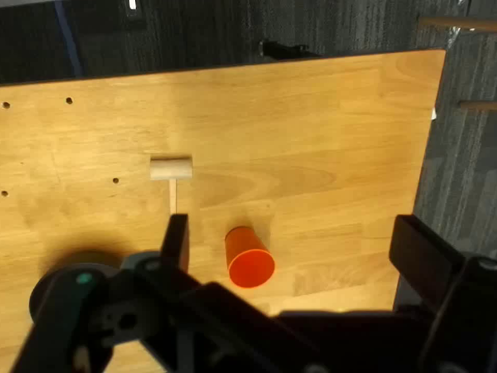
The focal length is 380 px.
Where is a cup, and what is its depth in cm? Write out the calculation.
Position in the image: (251, 264)
Opposite edges: (244, 226), (255, 287)
Apparent size = √((255 − 244)² + (287 − 226)²) = 62 px
Real size ≈ 10.1 cm
Depth = focal length × real size / apparent size = 380 × 10.1 / 62 = 61.9 cm
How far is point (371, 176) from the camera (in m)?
0.65
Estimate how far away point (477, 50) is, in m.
1.49
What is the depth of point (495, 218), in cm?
189.5
